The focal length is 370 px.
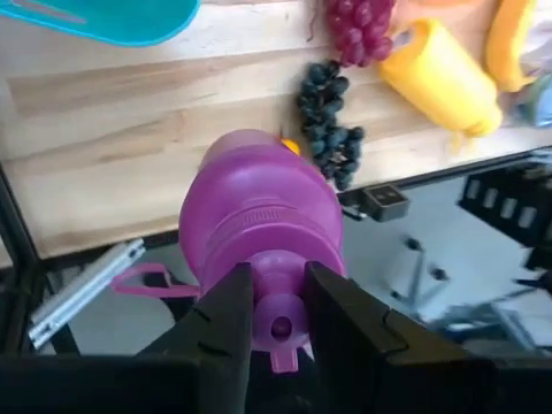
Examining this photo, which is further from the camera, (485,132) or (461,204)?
(461,204)

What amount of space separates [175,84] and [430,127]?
13.57 inches

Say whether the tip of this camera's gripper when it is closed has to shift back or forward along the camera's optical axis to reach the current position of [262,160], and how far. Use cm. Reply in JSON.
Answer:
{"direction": "forward", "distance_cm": 3.2}

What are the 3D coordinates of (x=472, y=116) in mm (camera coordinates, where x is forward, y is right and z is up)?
(452, 227, 105)

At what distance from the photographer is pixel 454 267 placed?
2251 mm

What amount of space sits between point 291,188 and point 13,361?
0.379 ft

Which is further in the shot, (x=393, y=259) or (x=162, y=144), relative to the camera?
(x=393, y=259)

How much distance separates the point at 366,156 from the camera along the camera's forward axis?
0.498 metres

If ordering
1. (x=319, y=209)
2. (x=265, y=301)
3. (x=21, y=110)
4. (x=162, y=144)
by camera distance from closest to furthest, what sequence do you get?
(x=265, y=301) → (x=319, y=209) → (x=21, y=110) → (x=162, y=144)

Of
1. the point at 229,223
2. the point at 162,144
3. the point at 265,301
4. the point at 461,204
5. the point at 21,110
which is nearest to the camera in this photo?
the point at 265,301

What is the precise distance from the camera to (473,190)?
0.874m

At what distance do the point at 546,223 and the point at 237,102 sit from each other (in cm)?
67.9

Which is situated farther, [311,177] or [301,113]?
[301,113]

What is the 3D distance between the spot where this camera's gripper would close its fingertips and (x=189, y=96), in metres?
0.301

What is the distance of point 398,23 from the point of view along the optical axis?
420 mm

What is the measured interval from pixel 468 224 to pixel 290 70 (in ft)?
6.572

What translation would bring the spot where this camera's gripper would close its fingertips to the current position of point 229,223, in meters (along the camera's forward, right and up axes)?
(0.007, -0.016, 0.015)

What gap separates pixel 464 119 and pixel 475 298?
2.396 m

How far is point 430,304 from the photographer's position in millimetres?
2188

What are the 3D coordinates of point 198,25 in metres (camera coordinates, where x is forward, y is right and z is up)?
(0.338, -0.072, 0.167)

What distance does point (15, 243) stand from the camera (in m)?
0.343

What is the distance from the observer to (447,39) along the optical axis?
39.4 cm

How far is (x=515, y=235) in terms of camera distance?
0.804 metres

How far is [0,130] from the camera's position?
0.310m

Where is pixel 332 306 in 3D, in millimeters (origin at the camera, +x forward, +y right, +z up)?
(80, 12, -21)

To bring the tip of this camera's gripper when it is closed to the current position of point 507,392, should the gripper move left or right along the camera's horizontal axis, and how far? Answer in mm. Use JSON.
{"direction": "right", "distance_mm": 22}

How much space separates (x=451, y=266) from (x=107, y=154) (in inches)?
88.46
